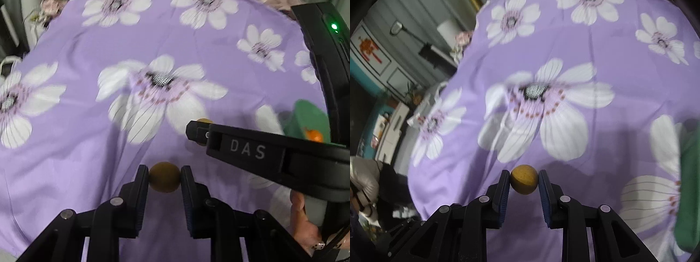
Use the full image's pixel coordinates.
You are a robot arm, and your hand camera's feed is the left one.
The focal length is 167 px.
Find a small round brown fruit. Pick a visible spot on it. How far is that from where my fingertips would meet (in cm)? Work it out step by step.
Where the fingertips would meet: at (166, 172), depth ≈ 13.1 cm
Small round brown fruit: at (164, 179), depth ≈ 12.3 cm
Forward = object depth - fingertip depth = 12.3 - 13.1 = -0.8 cm
Right of the fingertips ≈ -0.1 cm
Down from the fingertips ≈ 0.4 cm
Distance = √(forward² + right² + down²) = √((-0.8)² + (-0.1)² + 0.4²) = 0.9 cm
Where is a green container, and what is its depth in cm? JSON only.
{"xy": [306, 120], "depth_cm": 28.0}
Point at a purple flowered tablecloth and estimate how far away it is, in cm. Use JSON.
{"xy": [71, 41], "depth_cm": 34.1}
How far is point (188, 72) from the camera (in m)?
0.336
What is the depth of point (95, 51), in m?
0.333
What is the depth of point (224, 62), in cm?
39.7
